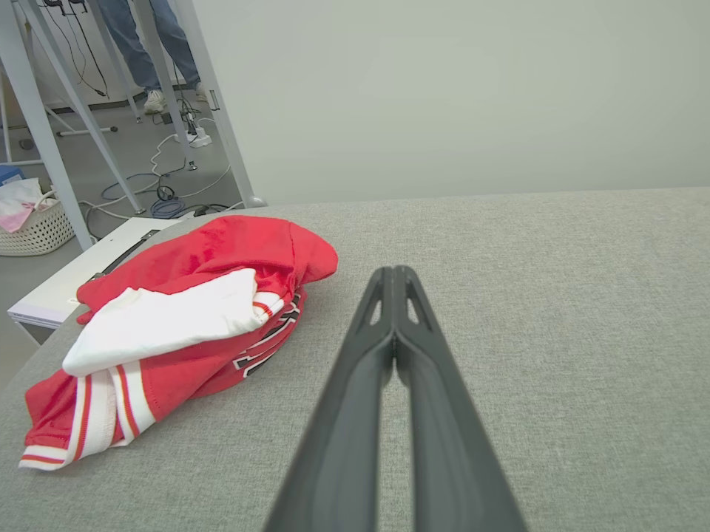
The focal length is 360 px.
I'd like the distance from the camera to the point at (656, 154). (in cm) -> Maybe 59.9 centimetres.
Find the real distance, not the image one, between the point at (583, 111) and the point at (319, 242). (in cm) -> Somewhere around 56.2 centimetres.
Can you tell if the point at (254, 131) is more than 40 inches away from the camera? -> No
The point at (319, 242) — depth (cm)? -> It's 27.6 centimetres away.
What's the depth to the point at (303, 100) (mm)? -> Looks like 621 millimetres.
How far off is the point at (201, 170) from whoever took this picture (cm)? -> Approximately 158.6 centimetres.
